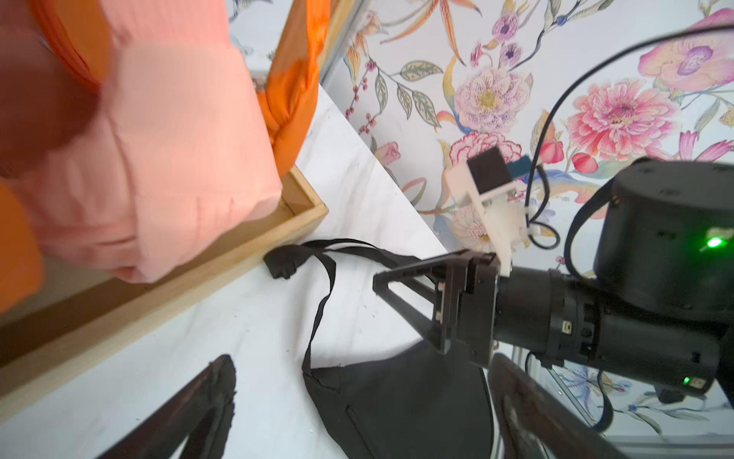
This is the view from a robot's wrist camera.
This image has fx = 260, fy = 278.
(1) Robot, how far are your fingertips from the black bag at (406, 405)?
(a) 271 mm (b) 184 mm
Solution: a
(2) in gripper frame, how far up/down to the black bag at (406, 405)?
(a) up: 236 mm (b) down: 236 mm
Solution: b
